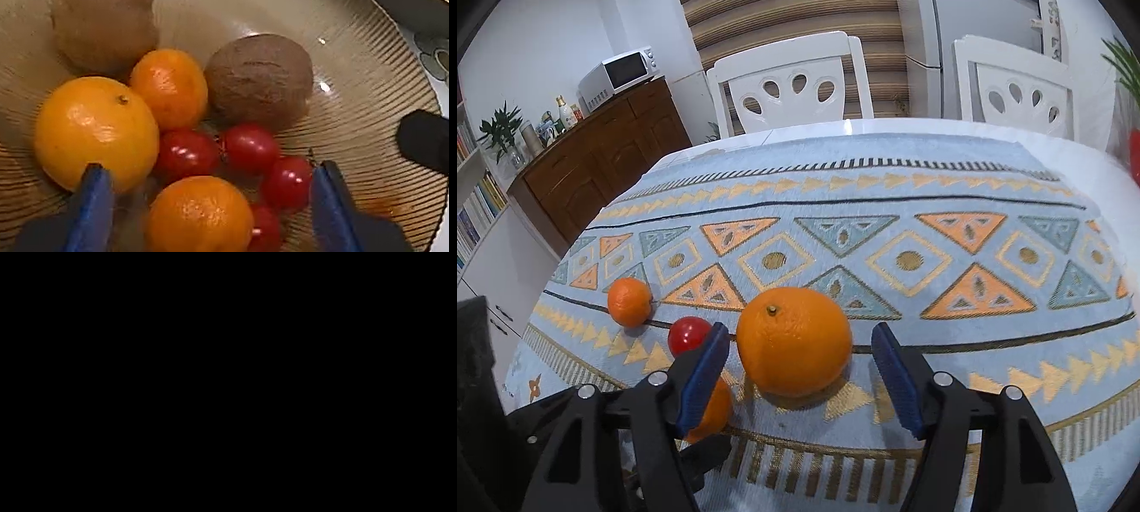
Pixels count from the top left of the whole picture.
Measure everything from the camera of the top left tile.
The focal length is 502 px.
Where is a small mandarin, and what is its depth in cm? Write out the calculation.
Location: (169, 88)
Endpoints: (148, 53), (198, 124)
Apparent span = sqrt((198 - 148)**2 + (124 - 53)**2) = 87 px
Real span ~ 4.4 cm
Depth = focal length * real span / apparent span = 502 * 4.4 / 87 = 25.4 cm
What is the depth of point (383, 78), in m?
0.285
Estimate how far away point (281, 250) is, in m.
0.225
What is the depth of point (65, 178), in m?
0.199
